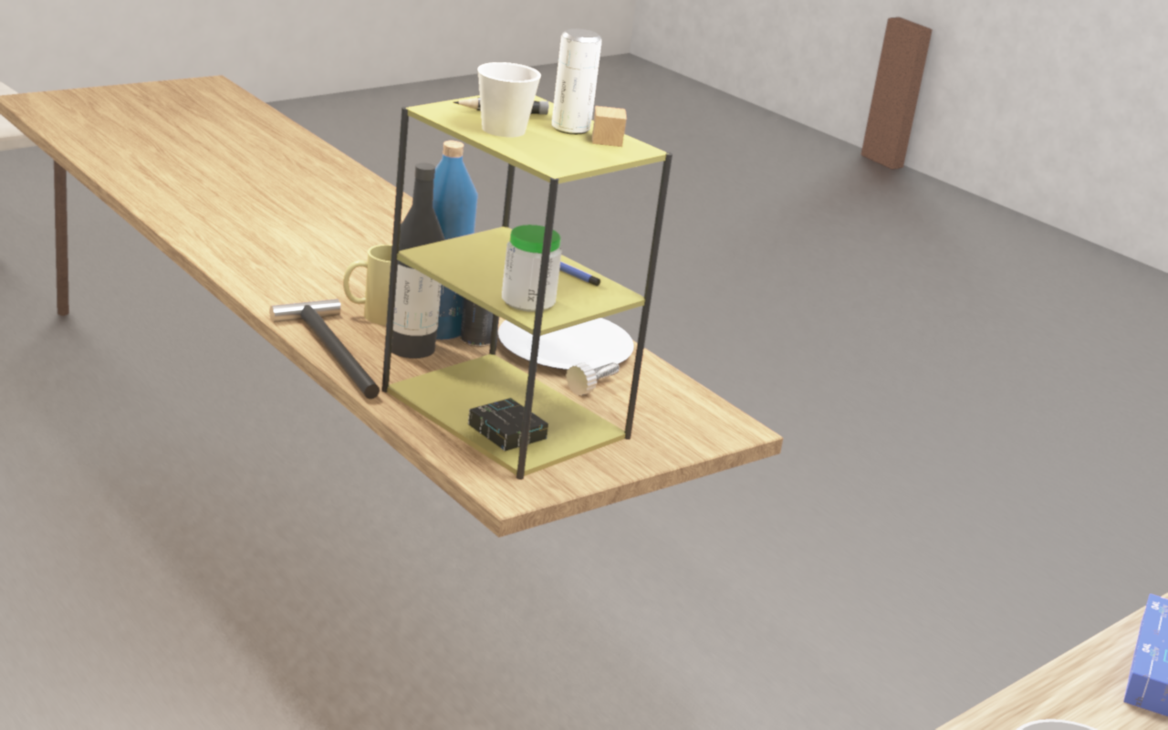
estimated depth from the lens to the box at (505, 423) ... 2.37 m
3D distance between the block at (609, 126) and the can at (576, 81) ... 0.07 m
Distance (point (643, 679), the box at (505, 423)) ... 0.78 m
